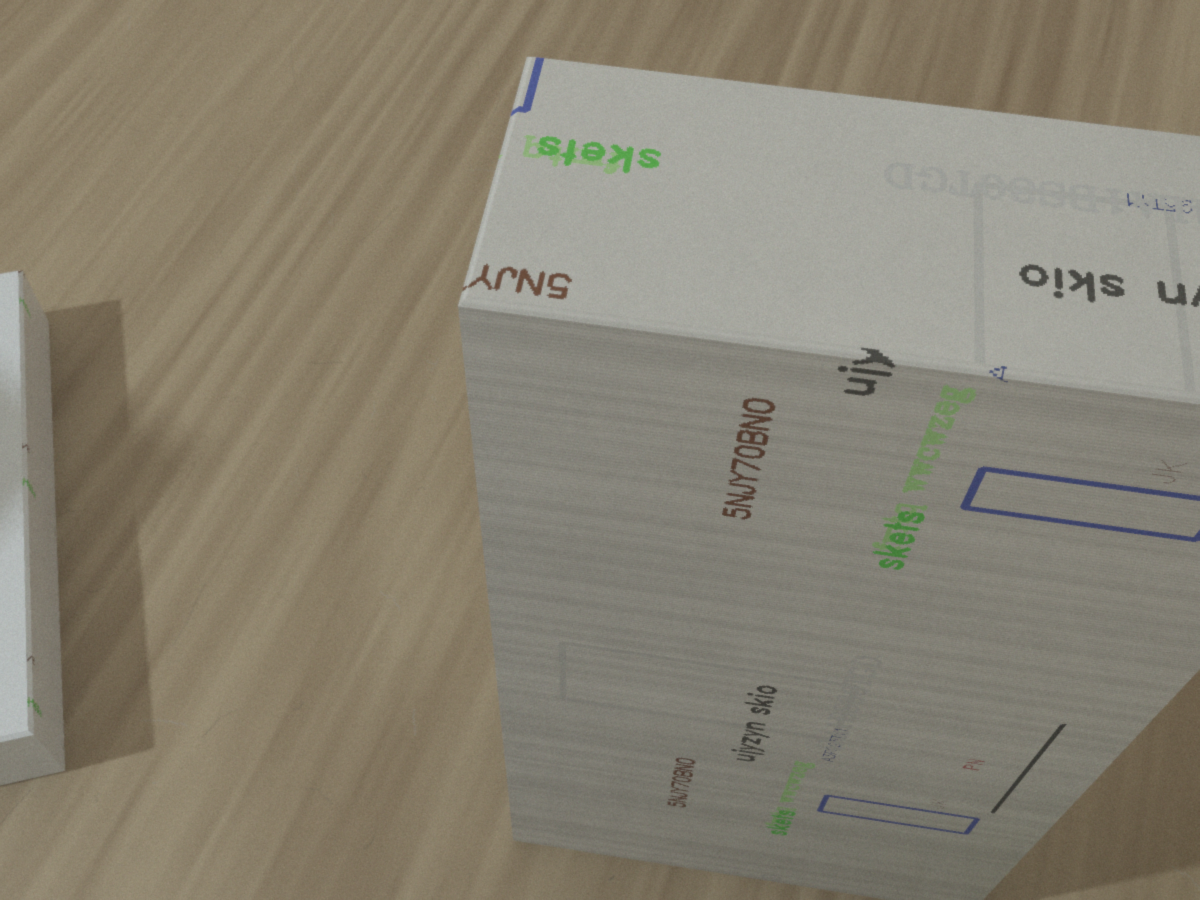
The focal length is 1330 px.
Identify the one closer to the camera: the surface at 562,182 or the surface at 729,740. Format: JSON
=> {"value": "surface at 562,182"}
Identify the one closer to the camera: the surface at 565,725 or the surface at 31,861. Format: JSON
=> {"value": "surface at 565,725"}
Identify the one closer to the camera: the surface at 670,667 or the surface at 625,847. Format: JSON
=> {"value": "surface at 670,667"}
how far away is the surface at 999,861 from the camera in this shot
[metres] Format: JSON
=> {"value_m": 0.230}
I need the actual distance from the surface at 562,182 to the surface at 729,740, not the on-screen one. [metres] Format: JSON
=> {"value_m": 0.102}
